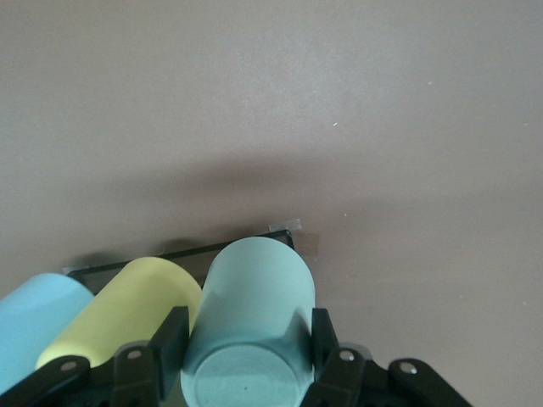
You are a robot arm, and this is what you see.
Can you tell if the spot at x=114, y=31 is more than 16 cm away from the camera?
Yes.

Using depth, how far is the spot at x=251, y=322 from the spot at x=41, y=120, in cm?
~27.6 cm.

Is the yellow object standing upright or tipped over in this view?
It looks tilted at an angle in this view, with its rounded end pointing up.

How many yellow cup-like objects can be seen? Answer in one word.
One

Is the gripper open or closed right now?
The gripper is open, with its black fingers spread apart.

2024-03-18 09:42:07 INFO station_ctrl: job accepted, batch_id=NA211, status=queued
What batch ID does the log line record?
The batch ID is NA211.

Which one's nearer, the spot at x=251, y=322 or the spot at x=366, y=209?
The spot at x=251, y=322.

